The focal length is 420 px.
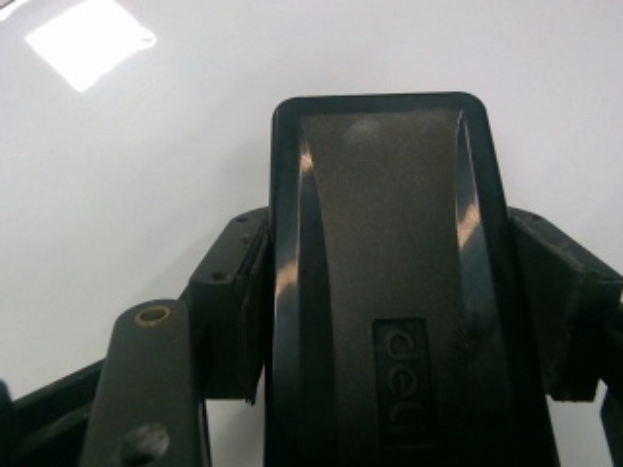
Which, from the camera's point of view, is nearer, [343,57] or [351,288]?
[351,288]

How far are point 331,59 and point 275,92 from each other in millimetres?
24

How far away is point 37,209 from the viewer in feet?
0.440

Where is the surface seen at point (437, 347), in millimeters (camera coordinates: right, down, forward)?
(23, 21, 76)

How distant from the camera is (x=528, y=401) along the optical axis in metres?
0.072

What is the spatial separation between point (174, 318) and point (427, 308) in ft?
0.148

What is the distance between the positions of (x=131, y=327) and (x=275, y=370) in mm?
25

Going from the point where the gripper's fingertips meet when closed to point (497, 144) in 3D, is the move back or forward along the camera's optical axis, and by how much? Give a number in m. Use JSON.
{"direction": "forward", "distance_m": 0.022}

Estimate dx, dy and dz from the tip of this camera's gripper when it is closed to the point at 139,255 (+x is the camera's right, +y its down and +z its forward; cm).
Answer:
(-6.7, 0.4, 1.5)

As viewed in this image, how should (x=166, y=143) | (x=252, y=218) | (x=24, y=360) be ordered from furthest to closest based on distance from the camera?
1. (x=166, y=143)
2. (x=24, y=360)
3. (x=252, y=218)

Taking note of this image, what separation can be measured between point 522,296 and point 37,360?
4.83 inches

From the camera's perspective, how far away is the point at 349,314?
80mm

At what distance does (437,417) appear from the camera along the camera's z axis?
0.072 meters

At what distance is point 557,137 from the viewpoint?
132 mm

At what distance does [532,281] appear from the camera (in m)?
0.080

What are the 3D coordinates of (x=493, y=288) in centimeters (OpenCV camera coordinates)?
(3.6, 1.1, 8.1)

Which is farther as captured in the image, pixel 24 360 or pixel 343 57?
pixel 343 57

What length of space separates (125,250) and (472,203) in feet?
0.318

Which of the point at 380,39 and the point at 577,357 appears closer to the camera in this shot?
the point at 577,357

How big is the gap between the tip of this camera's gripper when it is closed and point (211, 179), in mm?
57

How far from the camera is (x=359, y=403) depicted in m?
0.073

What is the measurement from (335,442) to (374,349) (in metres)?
0.017

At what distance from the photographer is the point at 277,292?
83 millimetres

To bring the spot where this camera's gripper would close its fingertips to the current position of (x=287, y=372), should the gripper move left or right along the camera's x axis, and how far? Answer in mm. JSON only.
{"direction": "left", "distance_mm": 22}

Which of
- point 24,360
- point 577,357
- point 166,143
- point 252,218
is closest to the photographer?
point 577,357

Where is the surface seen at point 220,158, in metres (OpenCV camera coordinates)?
(-0.029, -0.024, 0.137)

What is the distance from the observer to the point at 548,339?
0.243 ft
